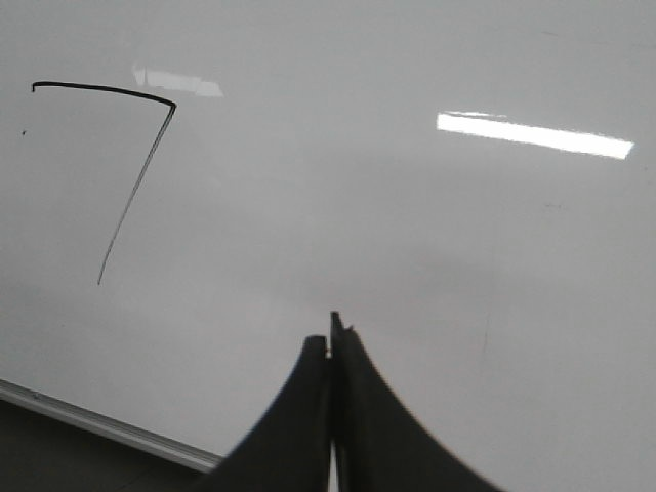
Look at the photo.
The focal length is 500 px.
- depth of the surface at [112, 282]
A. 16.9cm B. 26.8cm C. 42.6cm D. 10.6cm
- C
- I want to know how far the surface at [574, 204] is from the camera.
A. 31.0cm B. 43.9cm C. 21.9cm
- A
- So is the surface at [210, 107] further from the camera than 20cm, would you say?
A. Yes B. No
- A
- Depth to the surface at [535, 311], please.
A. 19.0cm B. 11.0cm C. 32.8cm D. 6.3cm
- C
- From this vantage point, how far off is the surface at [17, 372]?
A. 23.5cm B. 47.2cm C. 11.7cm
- B
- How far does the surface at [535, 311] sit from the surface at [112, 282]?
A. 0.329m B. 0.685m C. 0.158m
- A
